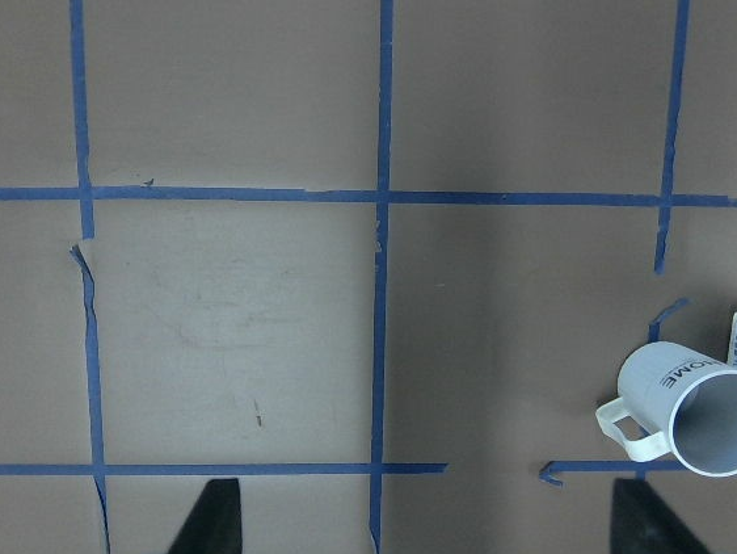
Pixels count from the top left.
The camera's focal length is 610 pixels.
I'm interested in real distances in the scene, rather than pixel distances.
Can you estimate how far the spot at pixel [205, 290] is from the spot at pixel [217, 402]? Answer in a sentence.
My estimate is 9.8 centimetres.
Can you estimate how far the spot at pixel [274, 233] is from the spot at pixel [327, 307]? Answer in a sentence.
My estimate is 7.6 centimetres.
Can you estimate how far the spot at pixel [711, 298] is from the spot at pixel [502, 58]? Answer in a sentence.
My estimate is 27.6 centimetres.
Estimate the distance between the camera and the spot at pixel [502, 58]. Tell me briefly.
48.6 centimetres from the camera.
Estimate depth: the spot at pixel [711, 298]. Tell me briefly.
52.6 centimetres from the camera.
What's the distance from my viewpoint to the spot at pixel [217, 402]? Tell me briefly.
Roughly 52.3 centimetres from the viewpoint.
